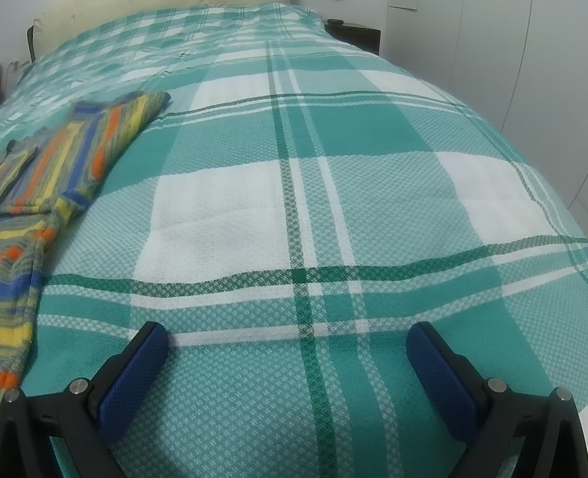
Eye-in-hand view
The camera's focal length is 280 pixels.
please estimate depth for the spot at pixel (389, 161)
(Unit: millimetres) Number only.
155
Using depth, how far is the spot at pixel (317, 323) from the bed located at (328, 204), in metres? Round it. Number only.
0.06
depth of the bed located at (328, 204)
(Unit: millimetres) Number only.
133
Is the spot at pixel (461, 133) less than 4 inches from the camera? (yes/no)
no
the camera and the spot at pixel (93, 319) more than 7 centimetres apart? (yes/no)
yes
